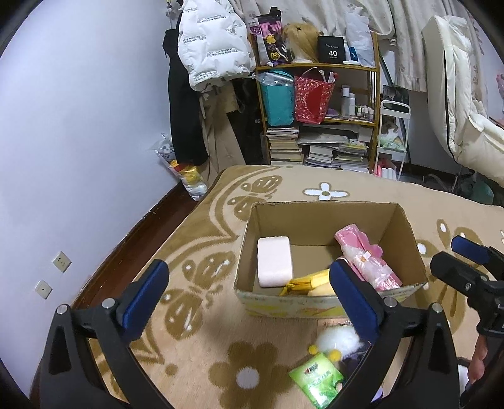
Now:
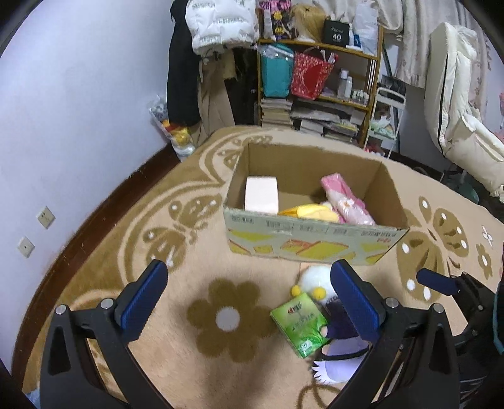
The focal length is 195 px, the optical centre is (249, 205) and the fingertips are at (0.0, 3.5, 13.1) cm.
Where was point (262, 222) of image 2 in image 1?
[275, 300]
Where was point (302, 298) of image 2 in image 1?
[318, 358]
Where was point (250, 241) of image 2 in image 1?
[265, 309]
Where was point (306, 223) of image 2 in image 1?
[320, 298]
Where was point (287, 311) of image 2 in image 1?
[303, 372]
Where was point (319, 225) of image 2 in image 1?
[333, 299]
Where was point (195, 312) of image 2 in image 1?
[216, 373]
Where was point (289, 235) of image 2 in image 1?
[303, 305]
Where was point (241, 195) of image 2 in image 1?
[253, 261]
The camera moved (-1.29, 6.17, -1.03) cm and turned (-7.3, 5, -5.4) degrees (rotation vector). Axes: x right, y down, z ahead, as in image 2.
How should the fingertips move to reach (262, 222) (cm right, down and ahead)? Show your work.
In image 1: (275, 300)
Lens distortion: too large to triangulate
Depth ~ 21.8 cm
Right of the camera = (x - centre x) * depth / focal length = (262 - 249) * 21.8 / 195 = 1.5 cm
Down from the camera = (y - centre y) * depth / focal length = (222 - 205) * 21.8 / 195 = 1.9 cm
Offset = (right, down, depth) - fingertips = (1.5, 1.9, 21.8) - (0.0, 3.5, 13.1) = (1.5, -1.6, 8.7) cm
Between the fingers? no
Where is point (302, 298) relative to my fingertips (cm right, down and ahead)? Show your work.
In image 1: (318, 358)
Lens distortion: too large to triangulate
Depth ~ 22.0 cm
Right of the camera ~ 6.7 cm
Down from the camera ~ 11.8 cm
Offset = (right, down, depth) - fingertips = (6.7, 11.8, 22.0) - (0.0, 3.5, 13.1) = (6.7, 8.3, 8.9) cm
Between the fingers? no
